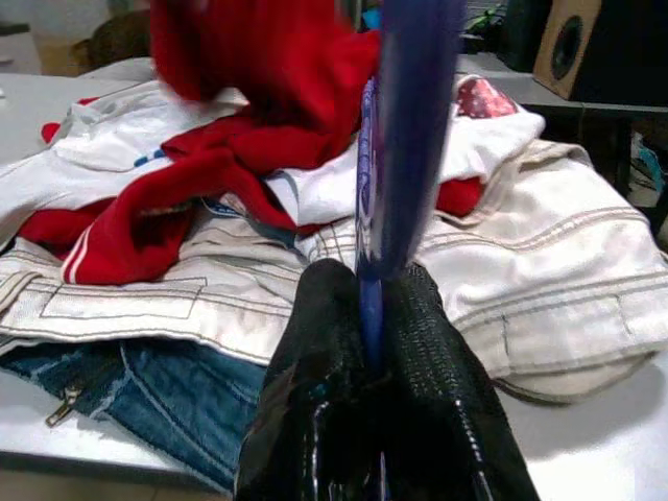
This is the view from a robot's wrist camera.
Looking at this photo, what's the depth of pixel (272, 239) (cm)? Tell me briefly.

From where the picture was taken, pixel (272, 239) is about 23.8 centimeters away.

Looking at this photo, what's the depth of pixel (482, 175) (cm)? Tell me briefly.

From where the picture was taken, pixel (482, 175) is about 22.2 centimeters away.

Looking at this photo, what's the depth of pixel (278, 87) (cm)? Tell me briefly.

From where the picture was taken, pixel (278, 87) is about 22.0 centimeters away.

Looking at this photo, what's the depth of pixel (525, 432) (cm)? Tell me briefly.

From where the picture was taken, pixel (525, 432) is about 19.9 centimeters away.

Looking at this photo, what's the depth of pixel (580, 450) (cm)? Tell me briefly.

From where the picture was taken, pixel (580, 450) is about 19.3 centimeters away.

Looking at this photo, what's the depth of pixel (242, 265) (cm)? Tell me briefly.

From where the picture was taken, pixel (242, 265) is about 23.7 centimeters away.

